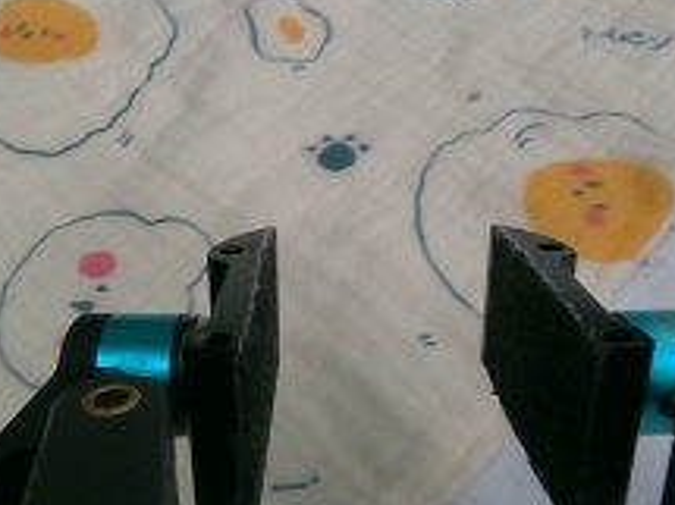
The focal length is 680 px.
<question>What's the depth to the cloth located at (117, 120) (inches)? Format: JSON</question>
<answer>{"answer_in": 8.2}</answer>
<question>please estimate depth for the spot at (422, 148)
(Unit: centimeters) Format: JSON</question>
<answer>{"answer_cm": 20.2}</answer>
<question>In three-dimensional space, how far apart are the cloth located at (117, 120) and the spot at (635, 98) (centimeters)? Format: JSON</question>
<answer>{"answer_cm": 16.0}</answer>
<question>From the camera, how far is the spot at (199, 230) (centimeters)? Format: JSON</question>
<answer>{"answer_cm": 18.4}</answer>
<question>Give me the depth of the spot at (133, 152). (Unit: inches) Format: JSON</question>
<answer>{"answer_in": 7.9}</answer>
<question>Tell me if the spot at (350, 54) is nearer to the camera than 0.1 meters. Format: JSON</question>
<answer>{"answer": false}</answer>
